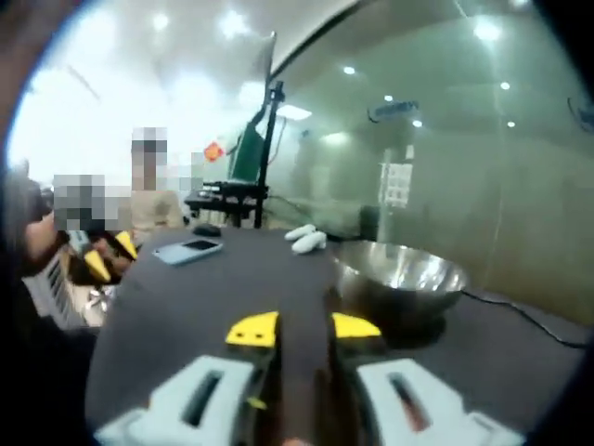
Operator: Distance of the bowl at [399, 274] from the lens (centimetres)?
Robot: 29.6 cm from the camera.
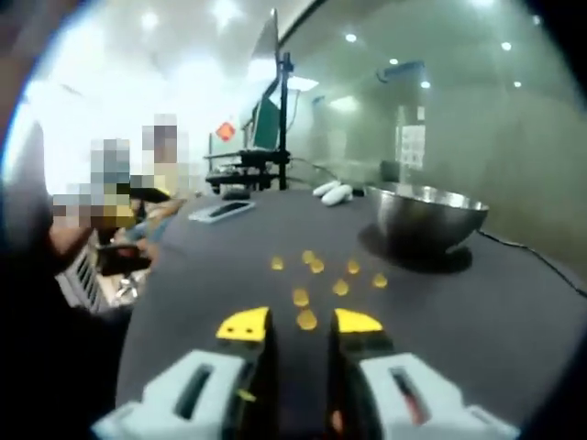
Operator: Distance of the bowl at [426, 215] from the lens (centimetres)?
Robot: 17.3 cm from the camera.
